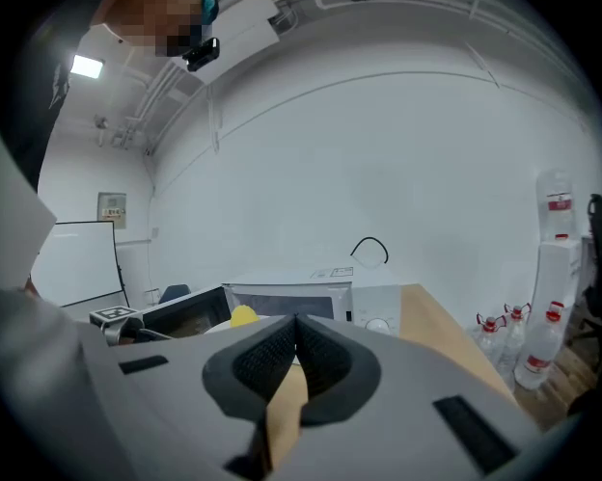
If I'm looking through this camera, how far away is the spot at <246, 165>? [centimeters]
91 cm
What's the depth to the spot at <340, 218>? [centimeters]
73 cm
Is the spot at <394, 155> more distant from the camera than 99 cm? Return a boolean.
false
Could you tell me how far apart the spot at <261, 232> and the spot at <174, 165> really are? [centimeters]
155 cm
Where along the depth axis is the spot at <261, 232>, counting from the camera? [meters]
0.91 m
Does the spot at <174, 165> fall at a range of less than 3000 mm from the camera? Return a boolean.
true
